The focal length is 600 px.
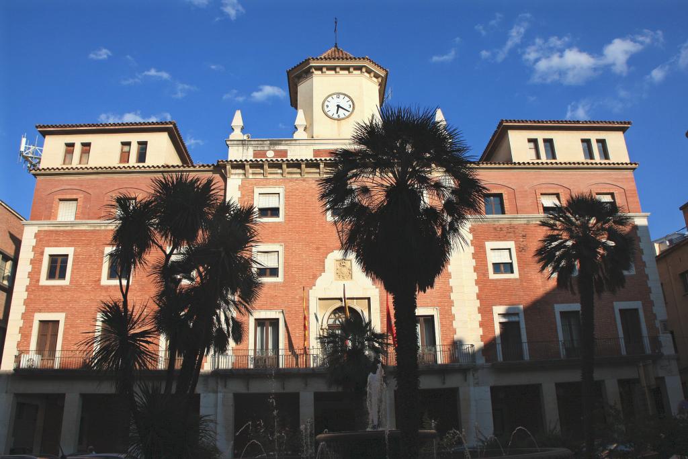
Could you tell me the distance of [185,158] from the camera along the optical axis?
116 feet

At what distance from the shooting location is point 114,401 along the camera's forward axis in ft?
92.3

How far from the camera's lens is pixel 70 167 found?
3058 centimetres

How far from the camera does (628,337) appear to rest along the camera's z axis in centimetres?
2928

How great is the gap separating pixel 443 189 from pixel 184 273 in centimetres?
813

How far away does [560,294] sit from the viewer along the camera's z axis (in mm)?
29688

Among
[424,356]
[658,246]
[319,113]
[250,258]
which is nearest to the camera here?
[250,258]

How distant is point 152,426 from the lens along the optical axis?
44.3 feet

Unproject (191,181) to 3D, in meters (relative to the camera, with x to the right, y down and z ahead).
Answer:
(-4.71, -1.47, 18.55)

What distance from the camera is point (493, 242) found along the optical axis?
99.5 ft

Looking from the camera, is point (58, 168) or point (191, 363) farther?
point (58, 168)

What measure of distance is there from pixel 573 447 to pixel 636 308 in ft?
36.7

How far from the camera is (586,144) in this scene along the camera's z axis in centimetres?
3275

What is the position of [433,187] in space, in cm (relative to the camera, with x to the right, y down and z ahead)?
(237, -113, 1606)

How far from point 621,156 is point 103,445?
99.3 feet

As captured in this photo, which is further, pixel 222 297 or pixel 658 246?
pixel 658 246

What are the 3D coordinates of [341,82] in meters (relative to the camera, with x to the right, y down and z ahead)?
(-0.13, -8.39, 34.31)

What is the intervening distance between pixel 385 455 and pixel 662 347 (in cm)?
2068

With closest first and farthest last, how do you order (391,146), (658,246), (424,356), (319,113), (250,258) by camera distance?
(391,146), (250,258), (424,356), (319,113), (658,246)

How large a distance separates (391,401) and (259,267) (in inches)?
344

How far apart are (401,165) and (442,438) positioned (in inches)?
651

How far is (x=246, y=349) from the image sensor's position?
27.5 m

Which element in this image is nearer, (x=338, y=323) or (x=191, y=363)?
(x=191, y=363)
